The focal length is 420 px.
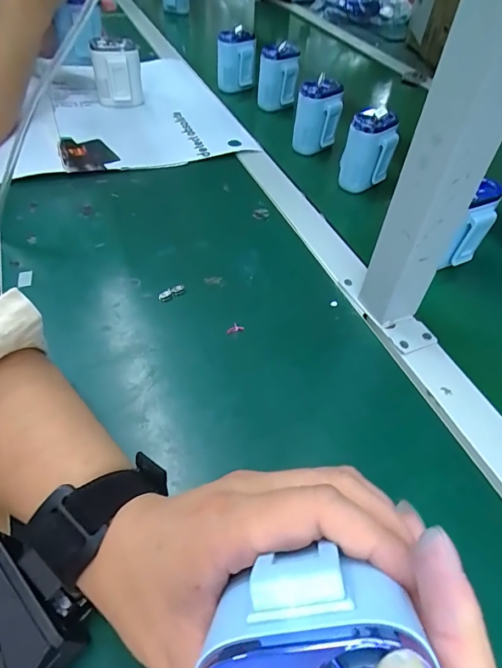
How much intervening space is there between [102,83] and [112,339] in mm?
475

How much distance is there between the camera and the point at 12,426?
21.9 centimetres

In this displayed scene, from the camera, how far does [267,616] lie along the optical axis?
121 mm

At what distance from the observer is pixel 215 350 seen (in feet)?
1.133

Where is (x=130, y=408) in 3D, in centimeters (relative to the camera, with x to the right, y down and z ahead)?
(-8.7, 5.4, 30.6)

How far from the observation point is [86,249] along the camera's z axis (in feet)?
1.379

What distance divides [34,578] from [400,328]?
0.313 meters

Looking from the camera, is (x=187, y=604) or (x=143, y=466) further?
(x=143, y=466)

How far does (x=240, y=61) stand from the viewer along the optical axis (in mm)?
673

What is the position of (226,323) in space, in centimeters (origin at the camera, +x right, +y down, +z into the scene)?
(-2.2, -0.9, 36.2)

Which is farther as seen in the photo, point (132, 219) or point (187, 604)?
point (132, 219)

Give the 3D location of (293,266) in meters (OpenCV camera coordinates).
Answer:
(0.041, -0.067, 0.412)

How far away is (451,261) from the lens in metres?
0.421

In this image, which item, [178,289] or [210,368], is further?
[178,289]

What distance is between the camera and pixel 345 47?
3.640ft

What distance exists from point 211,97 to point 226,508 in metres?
0.801

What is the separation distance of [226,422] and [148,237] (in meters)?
0.229

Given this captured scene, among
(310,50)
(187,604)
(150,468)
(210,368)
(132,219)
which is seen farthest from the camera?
(310,50)

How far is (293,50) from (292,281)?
1.367 ft

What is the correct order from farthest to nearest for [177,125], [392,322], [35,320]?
[177,125] > [392,322] > [35,320]

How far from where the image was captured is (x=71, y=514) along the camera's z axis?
18.7 centimetres

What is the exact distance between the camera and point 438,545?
119 millimetres

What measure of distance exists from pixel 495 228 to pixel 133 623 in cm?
64.2
